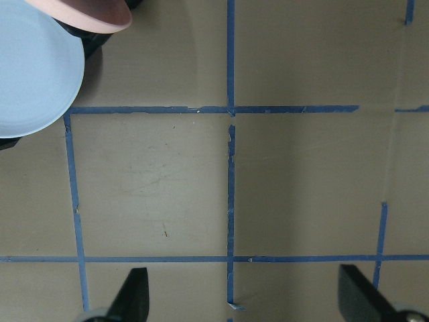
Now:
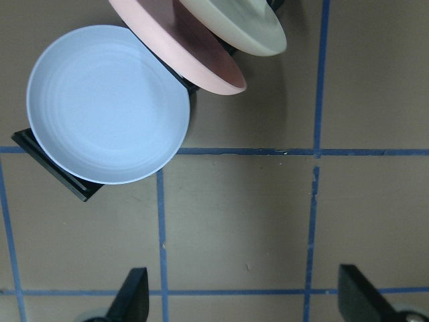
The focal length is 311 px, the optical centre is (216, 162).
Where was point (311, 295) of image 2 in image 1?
[234, 263]
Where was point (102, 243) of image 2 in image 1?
[13, 208]
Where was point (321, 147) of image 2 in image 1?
[235, 104]
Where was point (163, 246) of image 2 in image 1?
[77, 211]
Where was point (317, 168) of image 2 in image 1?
[232, 127]
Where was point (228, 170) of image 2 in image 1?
[139, 129]
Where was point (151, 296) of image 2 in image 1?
[67, 262]
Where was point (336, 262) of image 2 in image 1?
[259, 228]
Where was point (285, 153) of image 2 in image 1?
[198, 111]
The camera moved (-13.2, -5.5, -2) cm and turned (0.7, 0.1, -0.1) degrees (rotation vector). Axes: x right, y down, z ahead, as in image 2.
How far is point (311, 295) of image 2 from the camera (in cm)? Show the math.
In image 1: (234, 263)
Lens distortion: small
Without the rotation = (234, 263) rotated by (-0.7, -0.1, 0.1) degrees = (233, 267)
Parallax in x = 233 - 311 = -78 px
Pixels from centre = 233 - 216 = 17 px
Depth = (focal length * move right - pixels from centre * move ahead) / parallax = (311 * (-13.2) - 17 * (-2)) / (-78) = (-4105.2 - (-34)) / (-78) = -4071.2 / (-78) = 52.2 cm
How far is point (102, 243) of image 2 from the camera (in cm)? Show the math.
In image 1: (13, 208)
Lens distortion: small
Without the rotation = (13, 208) rotated by (-0.7, -0.1, 0.1) degrees = (12, 212)
Parallax in x = 12 - 102 = -90 px
Pixels from centre = 12 - 216 = -204 px
Depth = (focal length * move right - pixels from centre * move ahead) / parallax = (311 * (-13.2) - (-204) * (-2)) / (-90) = (-4105.2 - 408) / (-90) = -4513.2 / (-90) = 50.1 cm
